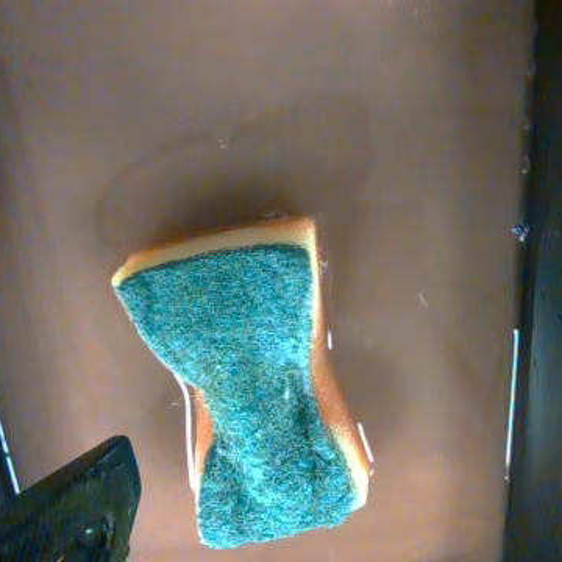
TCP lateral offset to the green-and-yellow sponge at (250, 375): 3 cm left
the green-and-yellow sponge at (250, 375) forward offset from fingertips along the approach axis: 4 cm
